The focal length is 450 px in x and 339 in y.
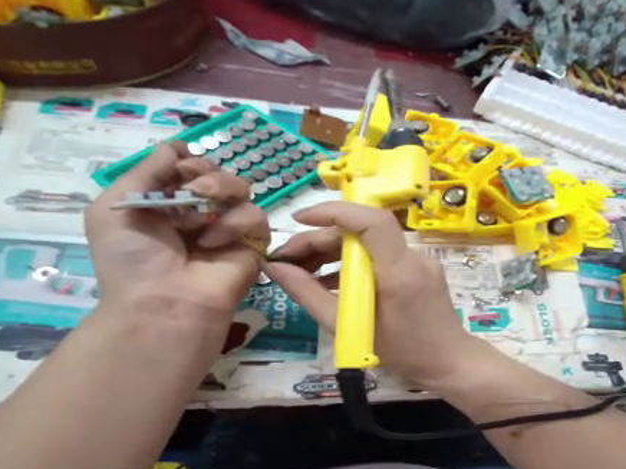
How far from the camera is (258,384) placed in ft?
0.882

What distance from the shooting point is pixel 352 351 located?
0.183 metres

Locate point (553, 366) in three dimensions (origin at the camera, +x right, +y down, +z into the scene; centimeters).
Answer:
(16.1, 11.7, 26.7)

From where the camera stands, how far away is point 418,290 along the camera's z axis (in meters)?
0.199

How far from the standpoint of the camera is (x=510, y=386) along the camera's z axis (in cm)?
20.1

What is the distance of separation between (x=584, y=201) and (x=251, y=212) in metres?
0.267

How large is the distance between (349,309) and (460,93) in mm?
337

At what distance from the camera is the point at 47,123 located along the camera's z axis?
38.7 cm

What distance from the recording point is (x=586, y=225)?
0.325m

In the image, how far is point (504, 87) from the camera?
400 millimetres

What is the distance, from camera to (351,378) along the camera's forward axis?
0.594 feet

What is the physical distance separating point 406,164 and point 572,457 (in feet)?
0.694

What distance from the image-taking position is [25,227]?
1.114ft

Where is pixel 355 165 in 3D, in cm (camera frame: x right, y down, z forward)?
(2.2, -4.3, 22.6)

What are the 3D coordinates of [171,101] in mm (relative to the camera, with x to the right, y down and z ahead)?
(-100, -131, 405)

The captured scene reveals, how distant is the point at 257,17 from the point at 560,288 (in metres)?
0.415

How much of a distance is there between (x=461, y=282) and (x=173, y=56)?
0.317 m

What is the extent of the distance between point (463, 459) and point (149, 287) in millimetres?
329
